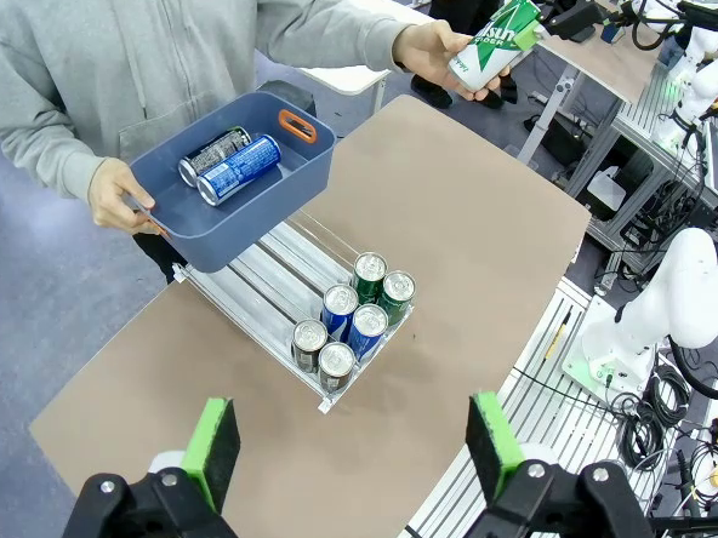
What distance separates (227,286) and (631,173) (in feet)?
7.122

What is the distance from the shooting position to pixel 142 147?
63.9 cm

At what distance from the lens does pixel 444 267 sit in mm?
865

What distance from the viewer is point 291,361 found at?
28.35 inches

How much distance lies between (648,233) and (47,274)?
9.666ft

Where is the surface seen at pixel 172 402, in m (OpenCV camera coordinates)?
(-0.314, 0.227, 0.668)

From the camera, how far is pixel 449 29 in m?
0.501

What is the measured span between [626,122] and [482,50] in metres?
1.488

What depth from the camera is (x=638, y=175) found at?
6.528 feet

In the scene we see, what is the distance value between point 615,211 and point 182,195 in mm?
2046

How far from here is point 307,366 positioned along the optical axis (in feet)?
2.198

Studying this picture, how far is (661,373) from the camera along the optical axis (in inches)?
36.76

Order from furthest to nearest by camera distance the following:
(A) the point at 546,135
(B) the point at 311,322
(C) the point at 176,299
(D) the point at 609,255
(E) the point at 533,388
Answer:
(A) the point at 546,135, (D) the point at 609,255, (E) the point at 533,388, (C) the point at 176,299, (B) the point at 311,322

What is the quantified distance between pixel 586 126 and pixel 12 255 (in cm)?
350.2

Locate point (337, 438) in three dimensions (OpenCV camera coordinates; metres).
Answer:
(-0.034, 0.278, 0.680)

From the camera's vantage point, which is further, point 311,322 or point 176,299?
point 176,299

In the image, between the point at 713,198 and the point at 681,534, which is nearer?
the point at 681,534

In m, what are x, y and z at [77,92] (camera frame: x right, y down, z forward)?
(-0.420, -0.263, 0.517)

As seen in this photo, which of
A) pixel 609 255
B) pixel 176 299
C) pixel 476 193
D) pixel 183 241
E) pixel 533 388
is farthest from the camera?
pixel 609 255

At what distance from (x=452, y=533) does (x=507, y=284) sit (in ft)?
1.701

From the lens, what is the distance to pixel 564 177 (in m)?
2.282

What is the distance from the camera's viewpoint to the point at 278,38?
695 millimetres

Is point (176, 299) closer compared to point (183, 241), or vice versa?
point (183, 241)
